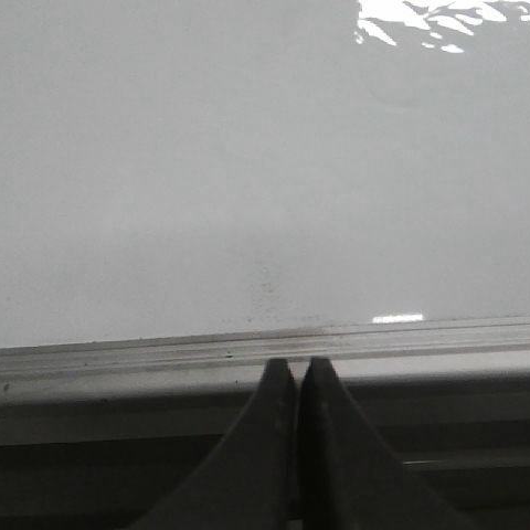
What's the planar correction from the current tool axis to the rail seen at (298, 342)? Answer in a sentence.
Move the gripper 0.002 m to the right and 0.027 m down.
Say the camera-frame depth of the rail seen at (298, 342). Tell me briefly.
The camera is 0.189 m from the rail seen at (298, 342).
